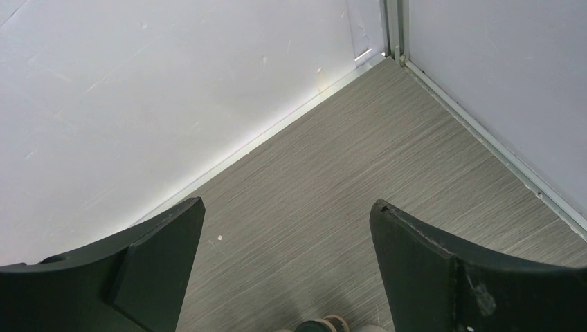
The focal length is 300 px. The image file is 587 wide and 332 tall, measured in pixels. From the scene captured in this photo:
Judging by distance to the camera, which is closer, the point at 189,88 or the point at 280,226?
the point at 189,88

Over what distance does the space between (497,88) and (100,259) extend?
0.429m

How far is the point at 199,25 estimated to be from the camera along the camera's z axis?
344 millimetres

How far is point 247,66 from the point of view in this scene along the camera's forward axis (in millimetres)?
417

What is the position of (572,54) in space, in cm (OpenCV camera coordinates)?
(24.3, -9.9, 25.5)

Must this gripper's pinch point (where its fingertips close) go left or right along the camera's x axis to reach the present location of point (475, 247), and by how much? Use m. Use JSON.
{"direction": "right", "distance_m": 0.057}

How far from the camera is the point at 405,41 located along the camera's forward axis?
1.560 ft

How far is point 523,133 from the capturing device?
0.362 m

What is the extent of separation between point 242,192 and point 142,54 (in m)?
0.248

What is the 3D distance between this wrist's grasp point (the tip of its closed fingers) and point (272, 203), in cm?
32.3

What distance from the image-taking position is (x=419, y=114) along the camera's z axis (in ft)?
1.431

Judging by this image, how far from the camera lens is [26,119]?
33.8 cm

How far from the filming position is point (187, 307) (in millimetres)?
457

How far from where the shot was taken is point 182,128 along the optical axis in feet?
1.476

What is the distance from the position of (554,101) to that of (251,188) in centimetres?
39.5

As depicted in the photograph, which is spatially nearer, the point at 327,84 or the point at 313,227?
the point at 313,227

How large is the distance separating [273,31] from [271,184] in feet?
0.736

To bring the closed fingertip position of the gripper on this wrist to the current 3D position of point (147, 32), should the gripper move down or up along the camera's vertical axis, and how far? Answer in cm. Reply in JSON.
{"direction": "up", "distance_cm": 16.9}

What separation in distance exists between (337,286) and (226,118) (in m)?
0.297

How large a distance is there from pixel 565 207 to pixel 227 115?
45.1 centimetres

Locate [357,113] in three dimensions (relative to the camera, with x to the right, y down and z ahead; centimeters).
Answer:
(10.7, -8.8, 47.3)

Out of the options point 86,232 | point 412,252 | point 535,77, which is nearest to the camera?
point 412,252

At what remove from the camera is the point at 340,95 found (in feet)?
1.627

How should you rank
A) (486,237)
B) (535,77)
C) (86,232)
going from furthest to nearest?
(86,232), (486,237), (535,77)

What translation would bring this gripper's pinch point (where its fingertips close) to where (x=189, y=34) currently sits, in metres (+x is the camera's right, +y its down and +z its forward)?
(-0.114, -0.176, 0.198)

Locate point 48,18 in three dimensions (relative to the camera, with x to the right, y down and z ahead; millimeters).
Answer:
(-226, -141, 277)

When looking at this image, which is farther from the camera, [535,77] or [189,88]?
[189,88]
